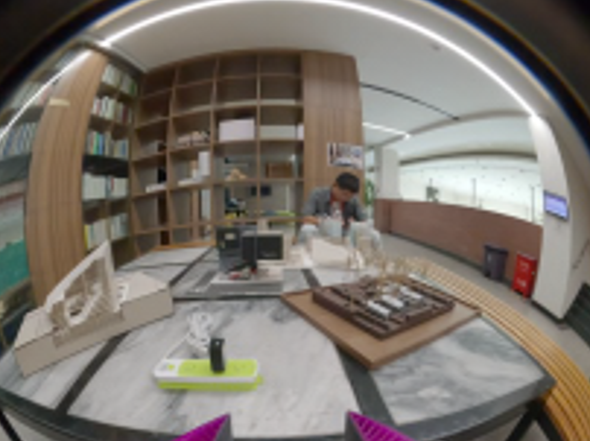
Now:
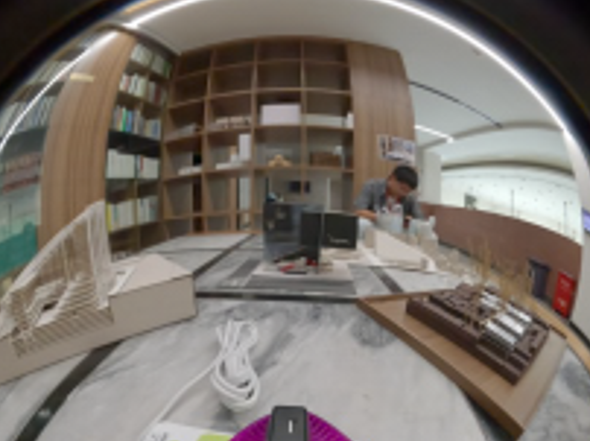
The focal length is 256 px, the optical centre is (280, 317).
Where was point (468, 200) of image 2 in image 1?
[430, 191]
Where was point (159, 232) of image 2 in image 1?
[130, 246]
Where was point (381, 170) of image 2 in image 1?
[328, 177]
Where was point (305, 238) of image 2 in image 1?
[245, 255]
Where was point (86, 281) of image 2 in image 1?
[105, 295]
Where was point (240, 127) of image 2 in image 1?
[200, 144]
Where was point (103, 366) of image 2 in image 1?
[122, 345]
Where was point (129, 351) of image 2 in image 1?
[136, 336]
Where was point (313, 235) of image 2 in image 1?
[250, 253]
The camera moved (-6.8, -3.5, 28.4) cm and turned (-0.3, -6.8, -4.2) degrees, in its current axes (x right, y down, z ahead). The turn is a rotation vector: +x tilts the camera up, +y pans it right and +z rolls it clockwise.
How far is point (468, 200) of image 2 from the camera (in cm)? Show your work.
In image 1: (430, 191)
Lens distortion: too large to triangulate
Estimated depth ≈ 497.4 cm
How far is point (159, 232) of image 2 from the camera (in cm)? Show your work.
In image 1: (130, 246)
Lens distortion: too large to triangulate
Estimated depth ≈ 271.9 cm
